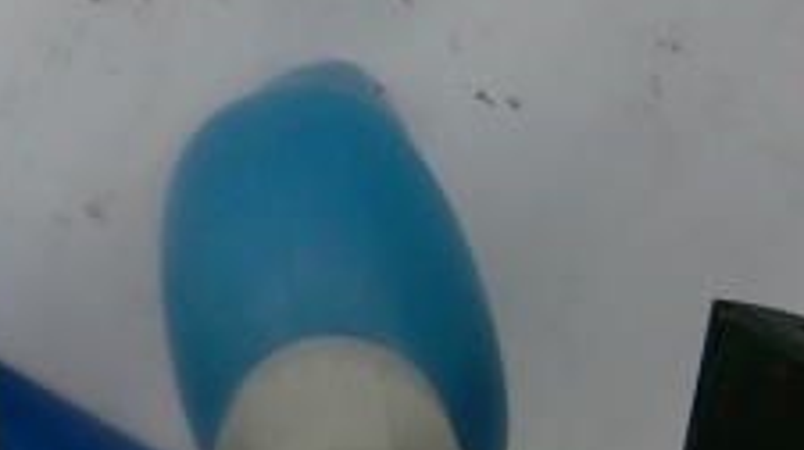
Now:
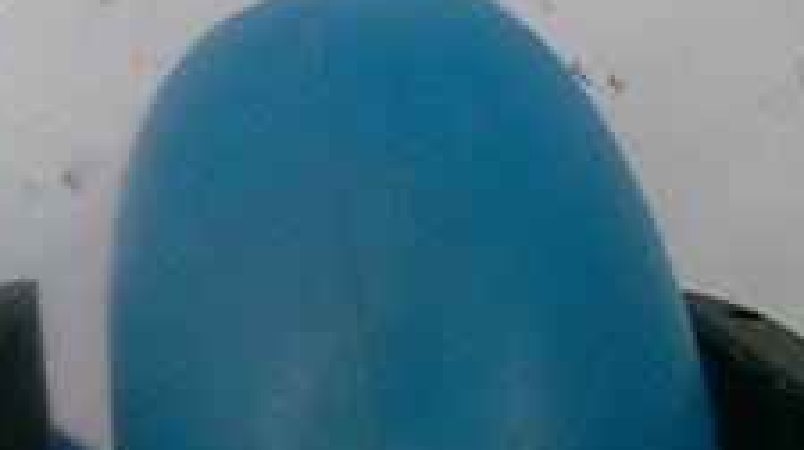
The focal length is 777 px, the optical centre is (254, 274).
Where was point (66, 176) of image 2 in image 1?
[90, 209]
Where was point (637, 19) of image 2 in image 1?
[524, 54]
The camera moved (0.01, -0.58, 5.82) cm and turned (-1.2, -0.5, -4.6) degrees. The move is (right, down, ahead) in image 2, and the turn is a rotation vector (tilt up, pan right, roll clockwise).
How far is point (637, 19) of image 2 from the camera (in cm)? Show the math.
Match in image 1: (524, 54)
Lens distortion: small
With the camera's turn undone = (524, 54) rotated by (1.2, 0.5, 4.6) degrees = (551, 59)
Disparity in x = 551 − 637 = -86 px
Pixels from centre = 551 − 254 = 297 px
Depth = (focal length × move right − pixels from centre × move ahead) / disparity = (777 × 0.01 − 297 × 5.82) / (-86) = (7.77 − 1728.54) / (-86) = -1720.77 / (-86) = 20.0 cm
